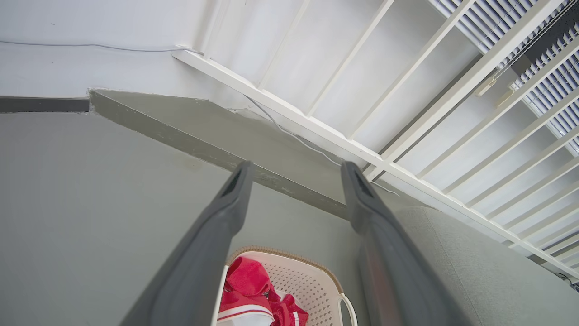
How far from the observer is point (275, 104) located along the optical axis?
30.09 inches

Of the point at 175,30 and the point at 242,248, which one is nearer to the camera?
the point at 242,248

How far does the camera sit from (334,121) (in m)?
1.085

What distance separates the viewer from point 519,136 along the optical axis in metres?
0.836

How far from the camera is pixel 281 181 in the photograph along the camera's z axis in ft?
2.613

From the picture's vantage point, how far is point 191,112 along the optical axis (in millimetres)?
772

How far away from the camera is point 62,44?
478 millimetres

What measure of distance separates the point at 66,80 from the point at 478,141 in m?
1.482

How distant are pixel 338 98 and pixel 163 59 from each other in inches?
27.60

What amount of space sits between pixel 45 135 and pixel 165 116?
289mm

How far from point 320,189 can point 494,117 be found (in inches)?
27.39

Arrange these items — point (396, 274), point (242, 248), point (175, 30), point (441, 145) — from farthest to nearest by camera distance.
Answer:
point (441, 145)
point (175, 30)
point (242, 248)
point (396, 274)

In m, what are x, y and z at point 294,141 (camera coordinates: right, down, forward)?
(0.023, -0.063, 1.012)

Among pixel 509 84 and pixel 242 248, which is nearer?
pixel 242 248

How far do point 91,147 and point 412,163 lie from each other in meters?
1.312

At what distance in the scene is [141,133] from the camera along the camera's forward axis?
0.679m

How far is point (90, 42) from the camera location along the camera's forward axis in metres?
0.513

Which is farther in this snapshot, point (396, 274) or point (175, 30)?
point (175, 30)

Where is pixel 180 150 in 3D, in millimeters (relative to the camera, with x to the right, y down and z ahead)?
(-354, -17, 715)

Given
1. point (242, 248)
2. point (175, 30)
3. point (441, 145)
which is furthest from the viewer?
point (441, 145)

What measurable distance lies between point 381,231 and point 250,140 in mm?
793

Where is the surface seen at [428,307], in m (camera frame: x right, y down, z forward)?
(0.032, 0.035, 0.049)

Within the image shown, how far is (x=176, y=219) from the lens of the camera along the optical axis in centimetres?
55.6
